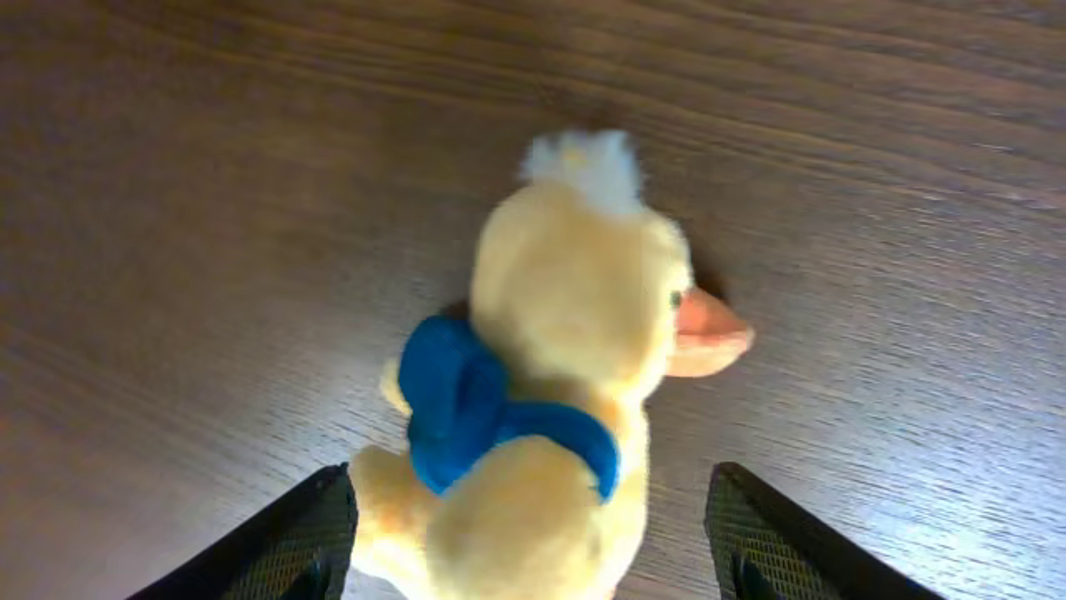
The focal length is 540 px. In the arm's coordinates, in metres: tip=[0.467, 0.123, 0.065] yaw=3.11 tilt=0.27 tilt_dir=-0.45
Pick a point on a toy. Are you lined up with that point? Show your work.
Toy: pixel (520, 385)
Where the gripper would land: (530, 492)
Offset right in the picture ≈ -0.006 m
Offset up in the picture ≈ 0.012 m
Picture right, in the arm's axes = (cos(yaw), sin(yaw)) = (cos(3.11), sin(3.11)) = (-1.000, 0.032)
Picture up, in the arm's axes = (-sin(yaw), cos(yaw)) = (-0.032, -1.000)
Move = offset right × picture right + offset up × picture up = -0.006 × (-1.000, 0.032) + 0.012 × (-0.032, -1.000) = (0.006, -0.012) m
New position = tip + move = (0.467, 0.123) + (0.006, -0.012) = (0.473, 0.111) m
Distance to move = √(0.006² + (-0.012)²) = 0.013 m
Lined up (within 0.02 m)? 0.013 < 0.02, so yes
